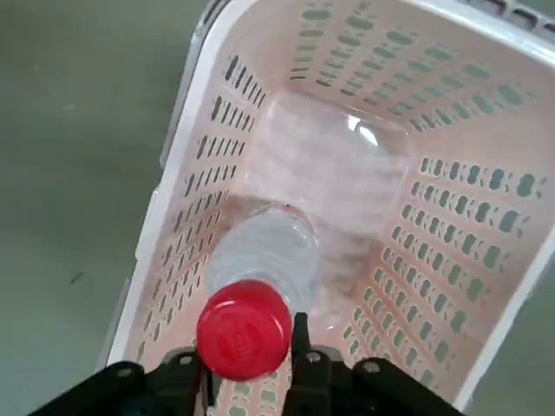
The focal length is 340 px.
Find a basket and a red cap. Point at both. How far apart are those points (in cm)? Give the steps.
Basket: pixel (394, 119), depth ~ 29.8 cm
Red cap: pixel (244, 328), depth ~ 11.7 cm
Offset across the image ~ 16.8 cm
Depth offset = 29.8 - 11.7 = 18.1 cm
Total distance = sqrt(offset across the image**2 + depth offset**2) = sqrt(16.8**2 + 18.1**2) = 24.7 cm
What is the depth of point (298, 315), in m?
0.142
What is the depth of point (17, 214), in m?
0.336
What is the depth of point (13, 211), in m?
0.335
